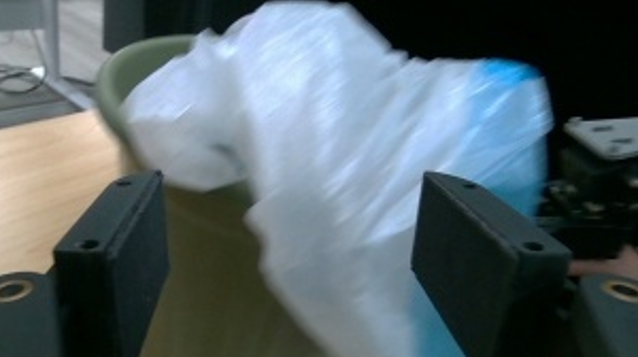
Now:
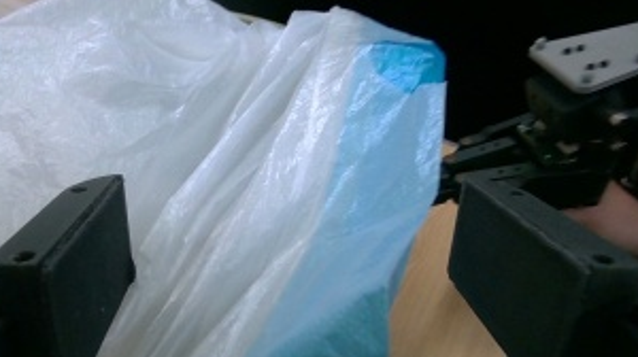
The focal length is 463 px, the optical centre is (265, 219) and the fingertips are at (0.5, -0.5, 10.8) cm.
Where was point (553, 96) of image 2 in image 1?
[585, 163]
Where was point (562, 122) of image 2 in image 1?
[592, 182]
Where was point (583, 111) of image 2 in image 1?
[610, 175]
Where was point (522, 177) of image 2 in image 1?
[553, 226]
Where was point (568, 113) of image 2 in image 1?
[598, 175]
